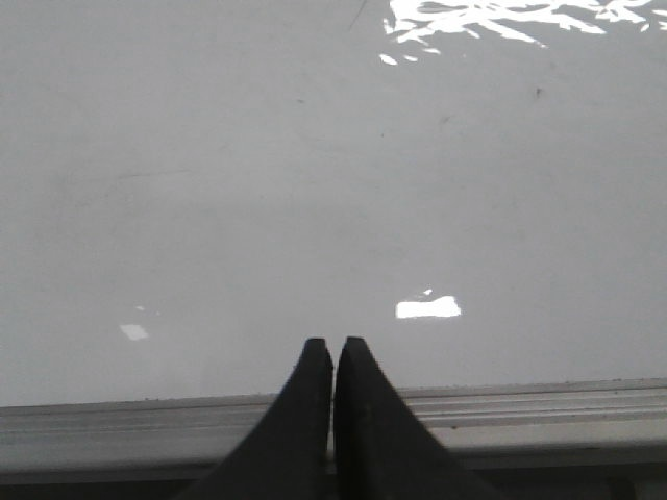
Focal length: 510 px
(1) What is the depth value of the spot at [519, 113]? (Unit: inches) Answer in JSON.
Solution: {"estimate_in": 6.7}
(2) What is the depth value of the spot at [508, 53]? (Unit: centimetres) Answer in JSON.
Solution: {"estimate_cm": 17.2}
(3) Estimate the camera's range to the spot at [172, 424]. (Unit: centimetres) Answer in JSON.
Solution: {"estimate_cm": 14.7}
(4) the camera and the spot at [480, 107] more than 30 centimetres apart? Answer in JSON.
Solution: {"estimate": false}
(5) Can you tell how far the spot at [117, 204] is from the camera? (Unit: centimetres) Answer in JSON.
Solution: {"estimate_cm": 17.6}
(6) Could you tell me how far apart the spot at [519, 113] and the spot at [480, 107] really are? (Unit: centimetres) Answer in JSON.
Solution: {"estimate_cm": 1.3}
